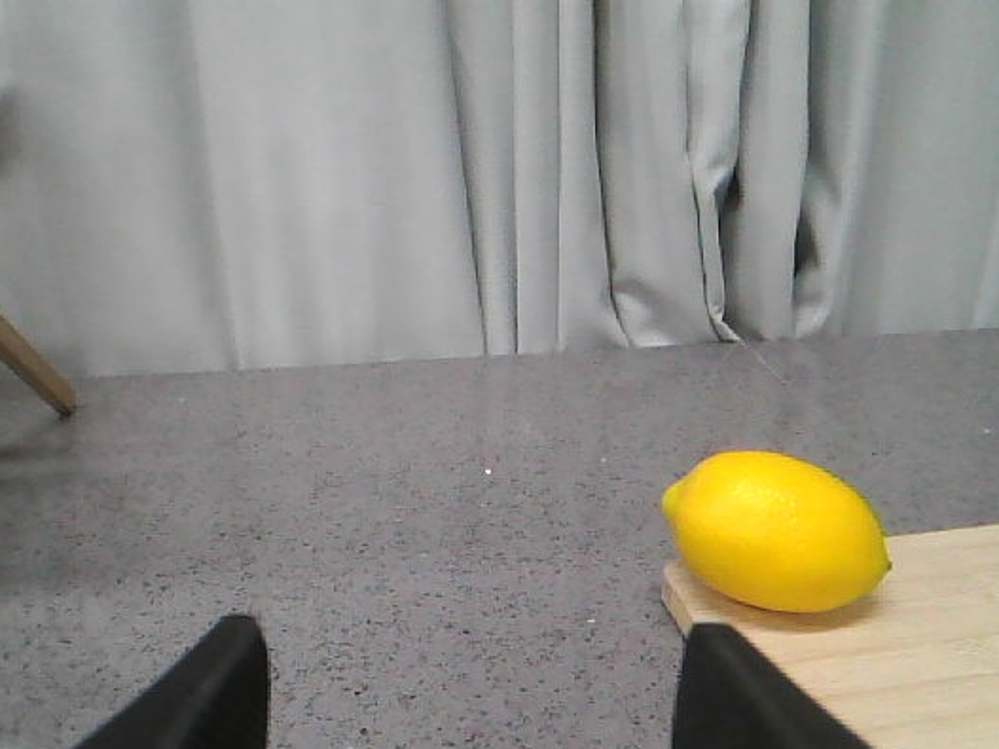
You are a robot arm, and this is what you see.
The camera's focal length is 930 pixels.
The real width of the lemon is roughly 6cm.
